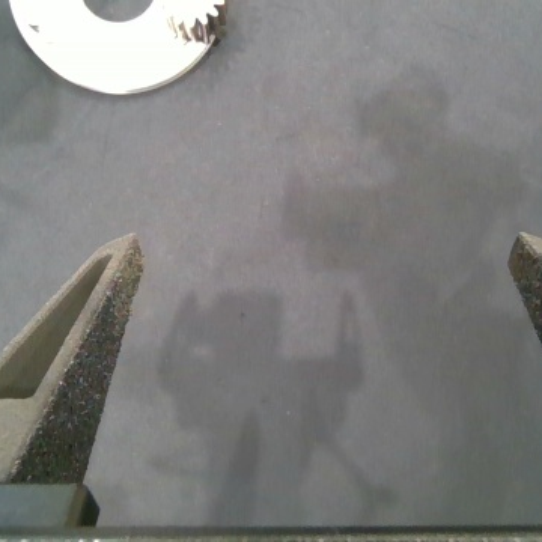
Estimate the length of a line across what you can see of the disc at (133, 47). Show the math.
Real size ≈ 11.5 cm
Opposite edges: (29, 47), (211, 47)
Size in pixels = 211 − 29 = 182 px
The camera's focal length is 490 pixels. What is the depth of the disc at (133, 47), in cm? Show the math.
Distance from the camera = focal length × real size / size in pixels = 490 × 11.5 / 182 = 31.0 cm
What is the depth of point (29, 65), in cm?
31.7
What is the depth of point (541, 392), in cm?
32.9
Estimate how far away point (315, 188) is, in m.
0.33
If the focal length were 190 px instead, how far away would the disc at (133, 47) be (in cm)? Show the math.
Distance from the camera = focal length × real size / size in pixels = 190 × 11.5 / 182 = 12.0 cm
